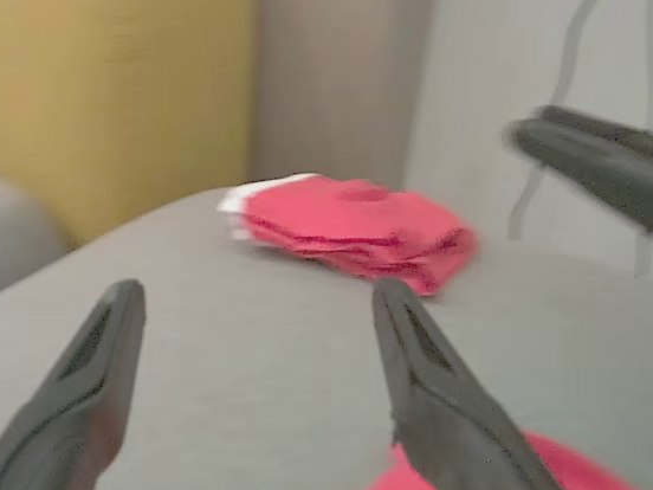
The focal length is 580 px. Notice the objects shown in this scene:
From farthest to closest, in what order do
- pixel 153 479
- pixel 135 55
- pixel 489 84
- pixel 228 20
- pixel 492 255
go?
pixel 489 84
pixel 228 20
pixel 135 55
pixel 492 255
pixel 153 479

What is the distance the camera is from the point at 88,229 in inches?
26.58

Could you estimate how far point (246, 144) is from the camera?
2.846ft

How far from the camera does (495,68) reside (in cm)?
92.8

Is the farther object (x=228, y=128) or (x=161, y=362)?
(x=228, y=128)

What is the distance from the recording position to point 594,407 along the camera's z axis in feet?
1.139

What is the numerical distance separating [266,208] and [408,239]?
109mm

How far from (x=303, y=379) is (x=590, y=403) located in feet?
0.552

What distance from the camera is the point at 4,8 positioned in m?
0.600

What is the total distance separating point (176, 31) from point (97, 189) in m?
0.204

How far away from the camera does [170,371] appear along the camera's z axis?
313 mm

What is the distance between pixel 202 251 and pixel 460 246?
0.210 m

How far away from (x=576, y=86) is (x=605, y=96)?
1.61 inches

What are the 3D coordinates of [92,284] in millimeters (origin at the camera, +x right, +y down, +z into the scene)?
(-164, 28, 390)

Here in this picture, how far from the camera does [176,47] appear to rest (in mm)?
651

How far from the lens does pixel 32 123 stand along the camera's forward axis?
0.643m

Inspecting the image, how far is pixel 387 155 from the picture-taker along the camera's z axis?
2.954 feet

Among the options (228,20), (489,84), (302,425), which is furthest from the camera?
(489,84)

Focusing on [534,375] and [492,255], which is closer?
[534,375]

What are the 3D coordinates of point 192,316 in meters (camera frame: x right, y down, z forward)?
(-0.086, 0.046, 0.364)

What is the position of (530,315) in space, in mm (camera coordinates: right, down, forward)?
(142, 50, 427)

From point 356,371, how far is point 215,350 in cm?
8.2

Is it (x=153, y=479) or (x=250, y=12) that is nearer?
(x=153, y=479)
